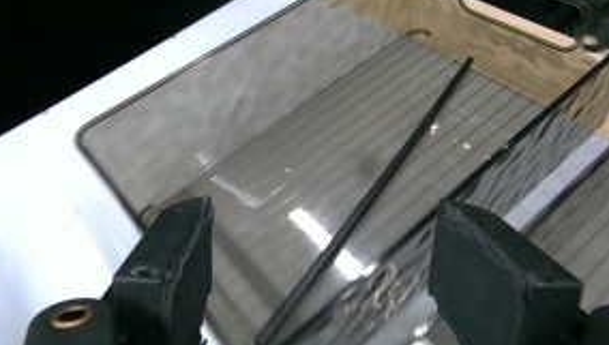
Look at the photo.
Q: Is the separation between the spot at pixel (x=601, y=249) and the camera under 10 cm? Yes or no?
A: no
Q: How far from the camera would you say the spot at pixel (x=402, y=232) is?
A: roughly 25.9 cm
Q: Estimate how far from the lens the spot at pixel (x=474, y=198) is.
A: roughly 20.0 cm
Q: Is the spot at pixel (x=607, y=298) nearer the camera than the spot at pixel (x=369, y=187), or is it the reverse?
A: the spot at pixel (x=607, y=298)
